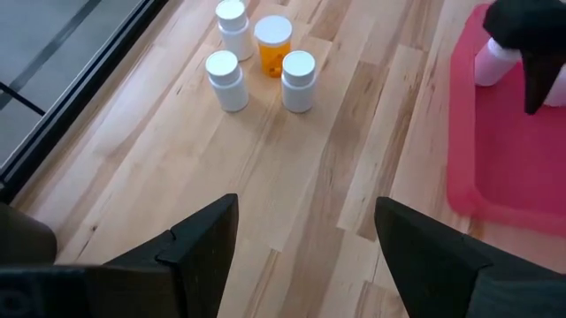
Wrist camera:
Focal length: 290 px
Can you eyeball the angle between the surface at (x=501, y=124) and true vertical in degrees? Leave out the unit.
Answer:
90
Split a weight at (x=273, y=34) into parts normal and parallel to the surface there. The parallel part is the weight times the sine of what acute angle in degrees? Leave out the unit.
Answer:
2
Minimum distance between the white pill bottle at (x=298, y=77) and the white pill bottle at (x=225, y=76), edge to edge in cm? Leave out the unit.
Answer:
4
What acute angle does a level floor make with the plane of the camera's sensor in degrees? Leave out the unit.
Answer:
23
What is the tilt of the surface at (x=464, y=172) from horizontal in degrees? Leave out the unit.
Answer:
82
